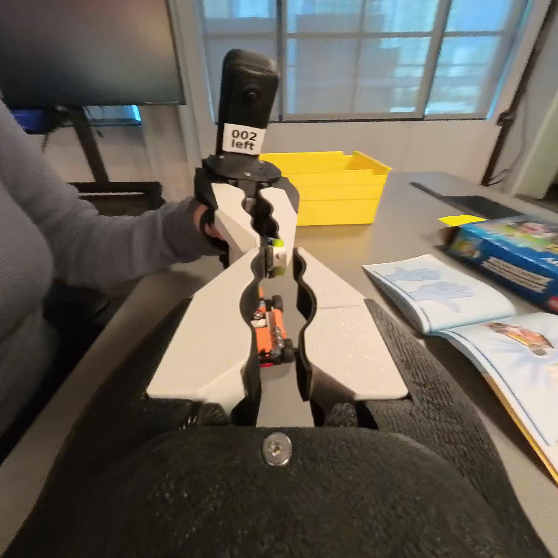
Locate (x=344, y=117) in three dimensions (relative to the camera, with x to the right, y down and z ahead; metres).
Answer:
(0.708, -1.751, 2.700)

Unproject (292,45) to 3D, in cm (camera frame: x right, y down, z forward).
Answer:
(13.0, -222.3, 236.1)

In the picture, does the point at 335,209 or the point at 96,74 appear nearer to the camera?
the point at 335,209

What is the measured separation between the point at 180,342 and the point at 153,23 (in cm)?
168.1

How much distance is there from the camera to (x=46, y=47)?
3.785 ft

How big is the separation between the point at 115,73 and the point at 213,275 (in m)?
1.510

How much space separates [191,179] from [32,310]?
2.725m

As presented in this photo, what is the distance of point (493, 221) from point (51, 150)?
11.648 feet

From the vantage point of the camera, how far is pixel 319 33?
2.320m

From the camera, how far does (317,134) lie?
2.721 meters

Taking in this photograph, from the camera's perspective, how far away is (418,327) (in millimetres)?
261

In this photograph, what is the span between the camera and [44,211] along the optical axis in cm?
31.1

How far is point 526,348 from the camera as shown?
0.654ft

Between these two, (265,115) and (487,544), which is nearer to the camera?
(487,544)

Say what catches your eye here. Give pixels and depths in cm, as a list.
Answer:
- blue box [518,254]: 29.4 cm
- open booklet [452,297]: 27.1 cm

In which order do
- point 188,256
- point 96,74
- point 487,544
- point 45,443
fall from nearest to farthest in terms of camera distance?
1. point 487,544
2. point 45,443
3. point 188,256
4. point 96,74

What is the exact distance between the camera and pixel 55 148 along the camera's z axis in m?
2.493

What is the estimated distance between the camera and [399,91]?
259.6cm
